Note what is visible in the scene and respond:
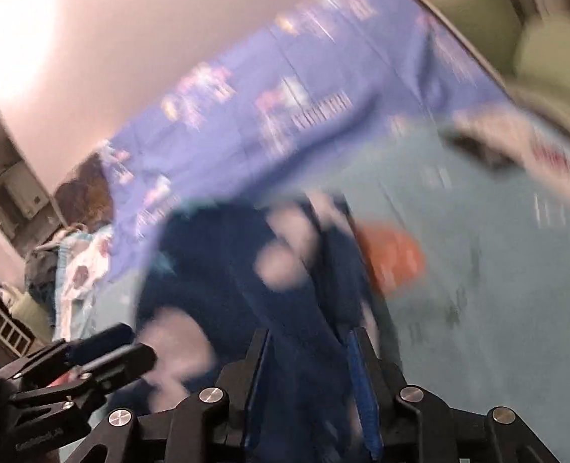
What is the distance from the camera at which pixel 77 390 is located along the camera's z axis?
0.381ft

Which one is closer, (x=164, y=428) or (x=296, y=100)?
(x=164, y=428)

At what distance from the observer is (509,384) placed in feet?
0.475

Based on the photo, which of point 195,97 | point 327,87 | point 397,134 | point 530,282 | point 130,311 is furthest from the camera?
point 195,97

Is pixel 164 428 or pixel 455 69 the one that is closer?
pixel 164 428

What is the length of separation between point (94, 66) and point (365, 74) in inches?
52.70

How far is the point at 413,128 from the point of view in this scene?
578 millimetres

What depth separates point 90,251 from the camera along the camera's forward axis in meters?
1.199

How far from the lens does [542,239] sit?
0.783ft

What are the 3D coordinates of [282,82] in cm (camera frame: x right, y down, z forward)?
(-1.6, -50.7, 96.2)

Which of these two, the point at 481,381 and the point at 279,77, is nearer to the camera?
the point at 481,381

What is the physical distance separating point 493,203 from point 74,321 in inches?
52.42

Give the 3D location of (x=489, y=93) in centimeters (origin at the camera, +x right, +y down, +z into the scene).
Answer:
(52.9, -38.6, 63.2)

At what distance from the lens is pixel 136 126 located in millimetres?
1266

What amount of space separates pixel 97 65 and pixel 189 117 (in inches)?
28.04

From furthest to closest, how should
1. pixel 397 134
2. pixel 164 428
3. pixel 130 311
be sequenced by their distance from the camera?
pixel 397 134 > pixel 130 311 > pixel 164 428

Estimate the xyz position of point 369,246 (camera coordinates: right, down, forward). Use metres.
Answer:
(0.089, 0.016, 0.319)

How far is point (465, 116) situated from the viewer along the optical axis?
0.555 m

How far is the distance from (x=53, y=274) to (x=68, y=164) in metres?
0.760

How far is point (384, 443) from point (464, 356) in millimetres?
161

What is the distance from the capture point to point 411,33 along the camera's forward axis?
31.29 inches

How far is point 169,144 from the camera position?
1179mm

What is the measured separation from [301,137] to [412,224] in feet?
1.839
